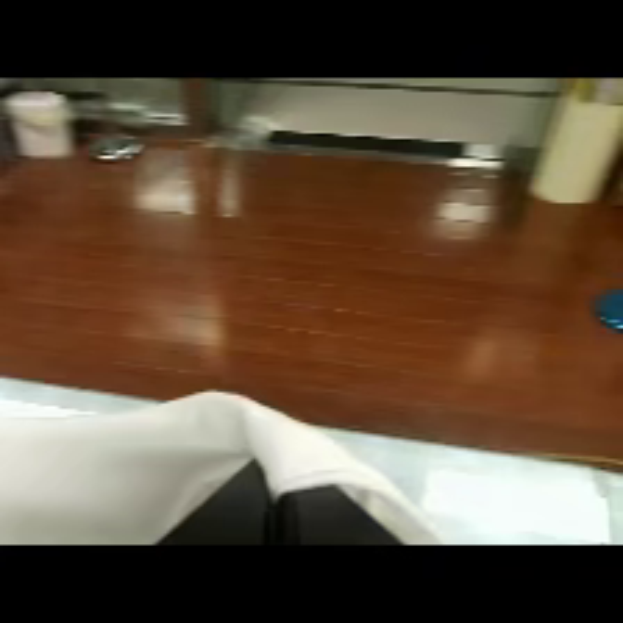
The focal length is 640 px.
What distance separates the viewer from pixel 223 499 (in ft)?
0.509

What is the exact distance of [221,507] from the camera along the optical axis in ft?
0.489

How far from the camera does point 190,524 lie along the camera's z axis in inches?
5.47
